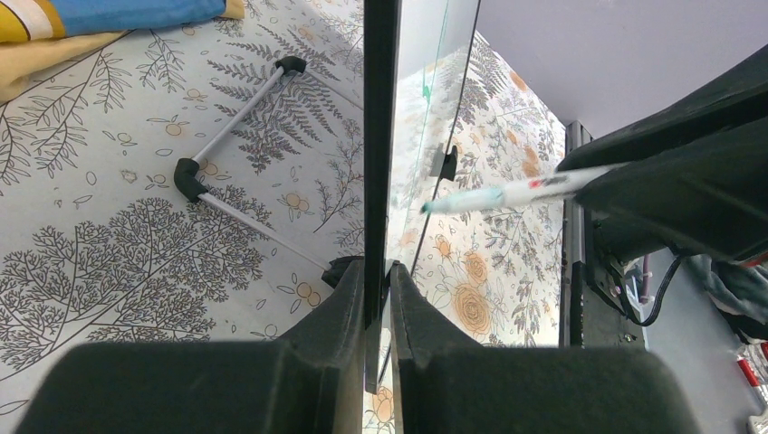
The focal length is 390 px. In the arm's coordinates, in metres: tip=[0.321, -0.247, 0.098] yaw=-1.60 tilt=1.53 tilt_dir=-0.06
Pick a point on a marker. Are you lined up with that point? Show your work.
Marker: pixel (555, 187)
Going straight down, the gripper lands at: (286, 337)
Error right in the image ≈ 0.041 m
Error up in the image ≈ 0.022 m
Image right, in the arm's axes = (cos(yaw), sin(yaw)) = (cos(-1.60), sin(-1.60)) = (-0.029, -1.000)
Image up, in the arm's axes = (-sin(yaw), cos(yaw)) = (1.000, -0.029)
Move = error right · image right + error up · image up = 0.041 · (-0.029, -1.000) + 0.022 · (1.000, -0.029) = (0.021, -0.042) m
New position = tip + move = (0.321, -0.247) + (0.021, -0.042) = (0.342, -0.289) m
Length of the move = √(0.021² + (-0.042)²) = 0.047 m
Lined up (within 0.02 m)? 0.047 ≥ 0.02, so no
